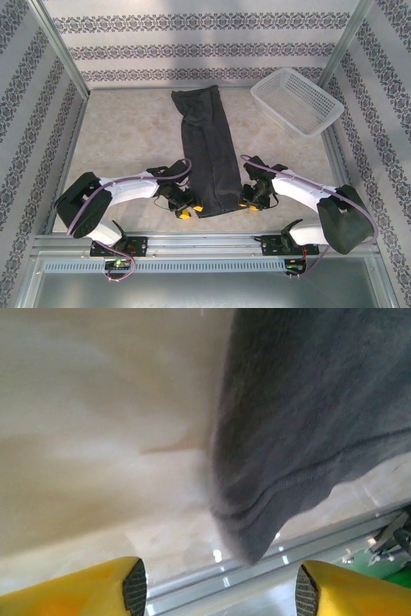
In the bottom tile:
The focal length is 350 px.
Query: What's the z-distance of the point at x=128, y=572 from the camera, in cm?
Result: It's 8.2 cm away.
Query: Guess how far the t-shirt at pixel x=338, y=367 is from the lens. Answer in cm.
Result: Roughly 8.5 cm.
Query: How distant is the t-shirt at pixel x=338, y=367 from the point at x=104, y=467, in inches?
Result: ~2.5 in
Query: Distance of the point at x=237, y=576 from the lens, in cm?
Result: The camera is 20.4 cm from the point at x=237, y=576.
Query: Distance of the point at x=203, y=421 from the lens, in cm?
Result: 8.6 cm or so.
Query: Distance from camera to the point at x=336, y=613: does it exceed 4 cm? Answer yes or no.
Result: yes
